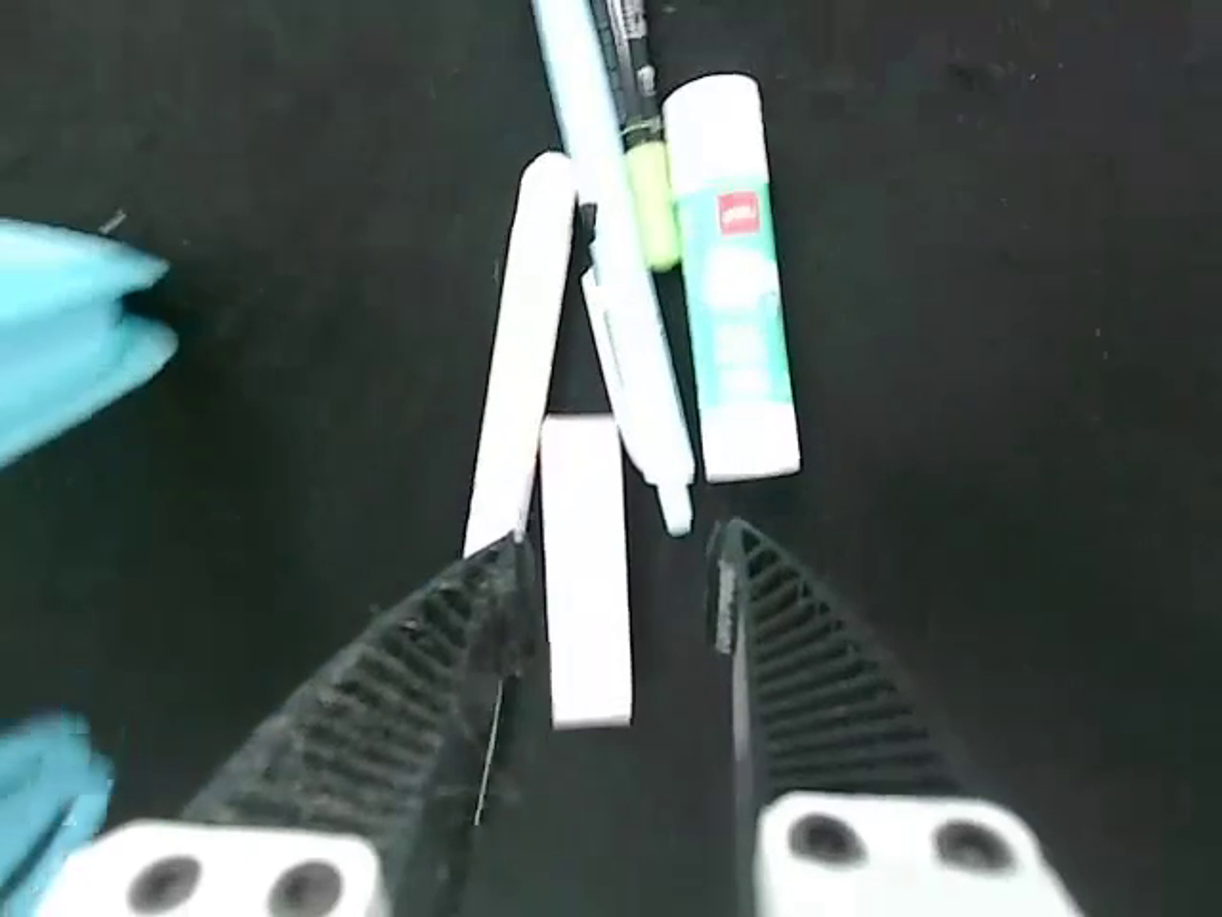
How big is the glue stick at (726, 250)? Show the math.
Physical span ≈ 8.5 cm
Opposite edges: (707, 77), (753, 478)
Span in the image = sqrt((753 - 707)^2 + (478 - 77)^2) = 404 px
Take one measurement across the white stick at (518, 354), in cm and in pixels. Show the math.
Physical span ≈ 1.3 cm
Opposite edges: (493, 351), (552, 359)
Span in the image = sqrt((552 - 493)^2 + (359 - 351)^2) = 60 px
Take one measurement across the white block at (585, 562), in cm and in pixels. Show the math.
Physical span ≈ 6.6 cm
Opposite edges: (579, 416), (592, 727)
Span in the image = sqrt((592 - 579)^2 + (727 - 416)^2) = 311 px
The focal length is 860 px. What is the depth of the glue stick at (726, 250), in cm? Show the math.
Depth = focal length * physical span / span in the image = 860 * 8.5 / 404 = 18.1 cm
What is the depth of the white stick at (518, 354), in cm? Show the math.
Depth = focal length * physical span / span in the image = 860 * 1.3 / 60 = 18.6 cm
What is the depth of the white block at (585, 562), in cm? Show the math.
Depth = focal length * physical span / span in the image = 860 * 6.6 / 311 = 18.3 cm
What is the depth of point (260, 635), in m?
0.19
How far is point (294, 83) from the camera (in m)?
0.20
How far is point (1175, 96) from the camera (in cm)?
19.9
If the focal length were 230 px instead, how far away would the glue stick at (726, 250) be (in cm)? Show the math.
Depth = focal length * physical span / span in the image = 230 * 8.5 / 404 = 4.8 cm
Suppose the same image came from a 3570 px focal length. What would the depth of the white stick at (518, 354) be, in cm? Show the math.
Depth = focal length * physical span / span in the image = 3570 * 1.3 / 60 = 77.3 cm
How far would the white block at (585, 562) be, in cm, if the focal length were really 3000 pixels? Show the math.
Depth = focal length * physical span / span in the image = 3000 * 6.6 / 311 = 63.7 cm
